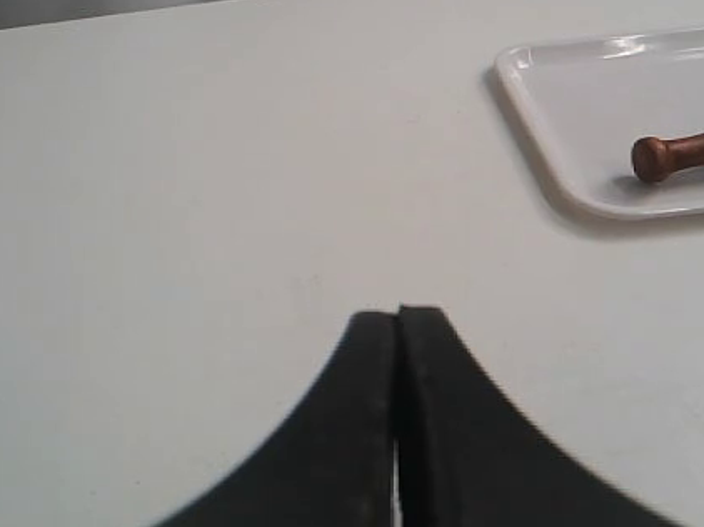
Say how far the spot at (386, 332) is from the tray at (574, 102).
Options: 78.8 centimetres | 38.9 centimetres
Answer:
38.9 centimetres
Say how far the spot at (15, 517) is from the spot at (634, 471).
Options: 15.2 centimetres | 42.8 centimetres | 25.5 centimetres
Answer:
25.5 centimetres
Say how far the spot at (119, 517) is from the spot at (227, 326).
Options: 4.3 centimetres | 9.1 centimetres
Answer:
9.1 centimetres
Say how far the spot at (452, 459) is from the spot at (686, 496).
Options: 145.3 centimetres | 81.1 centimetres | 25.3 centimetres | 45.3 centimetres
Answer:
25.3 centimetres
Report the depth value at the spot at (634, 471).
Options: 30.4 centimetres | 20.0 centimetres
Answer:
30.4 centimetres
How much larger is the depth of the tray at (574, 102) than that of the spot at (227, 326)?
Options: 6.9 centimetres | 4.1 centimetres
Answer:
6.9 centimetres
